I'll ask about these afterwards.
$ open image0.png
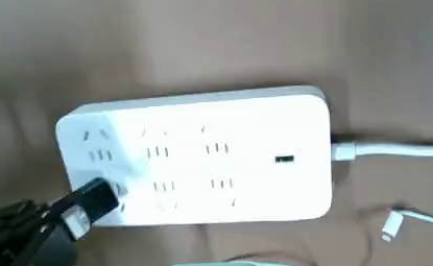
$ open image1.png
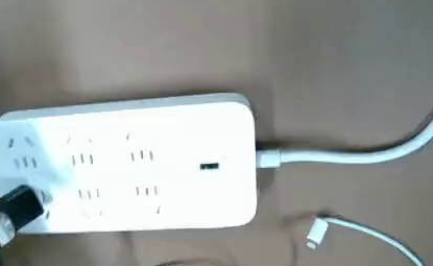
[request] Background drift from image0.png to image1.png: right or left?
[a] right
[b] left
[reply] b
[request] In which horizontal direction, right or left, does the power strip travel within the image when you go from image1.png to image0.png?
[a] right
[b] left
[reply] a
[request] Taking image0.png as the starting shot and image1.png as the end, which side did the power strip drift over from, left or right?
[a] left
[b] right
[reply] b
